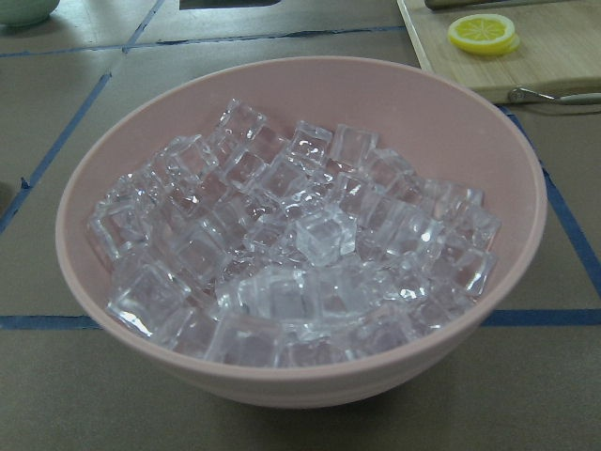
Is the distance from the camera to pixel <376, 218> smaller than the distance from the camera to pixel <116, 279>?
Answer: No
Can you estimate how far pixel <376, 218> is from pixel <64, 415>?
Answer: ~18.8cm
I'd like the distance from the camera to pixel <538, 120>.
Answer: ~36.4cm
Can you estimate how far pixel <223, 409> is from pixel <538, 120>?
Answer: ~33.1cm
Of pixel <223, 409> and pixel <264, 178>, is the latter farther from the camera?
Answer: Yes
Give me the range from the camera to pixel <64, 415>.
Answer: ~22.1cm
